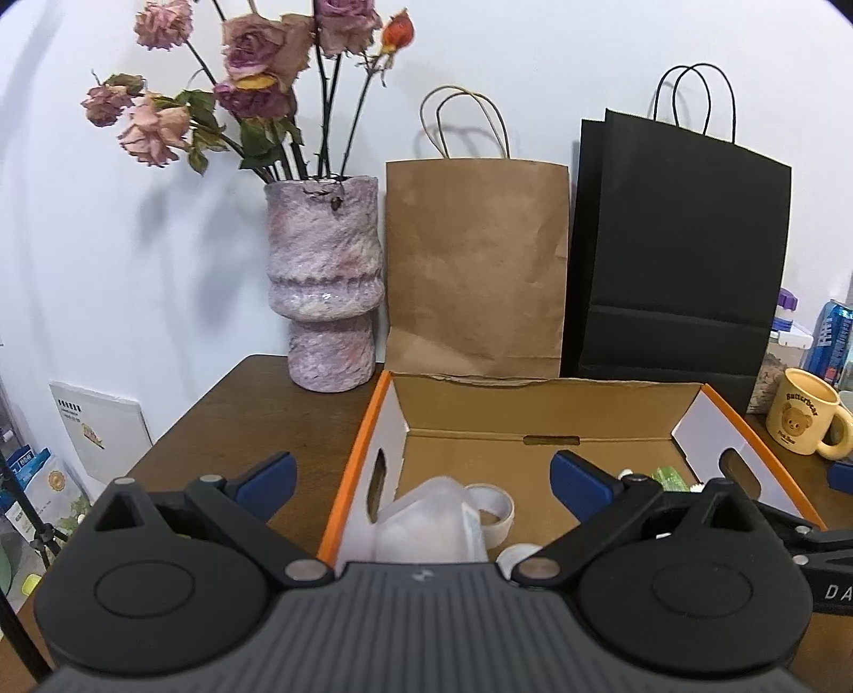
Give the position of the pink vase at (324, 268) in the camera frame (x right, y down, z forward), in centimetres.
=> (-10.0, -8.7, 38.2)
